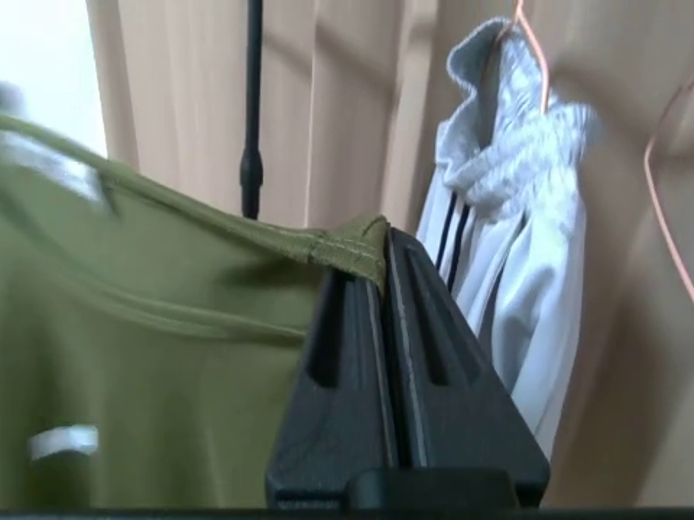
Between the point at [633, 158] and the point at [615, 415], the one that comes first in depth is the point at [633, 158].
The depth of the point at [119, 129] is 50.5 inches.
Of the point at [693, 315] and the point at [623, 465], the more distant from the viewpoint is the point at [623, 465].
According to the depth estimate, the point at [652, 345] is 18.9 inches from the camera.
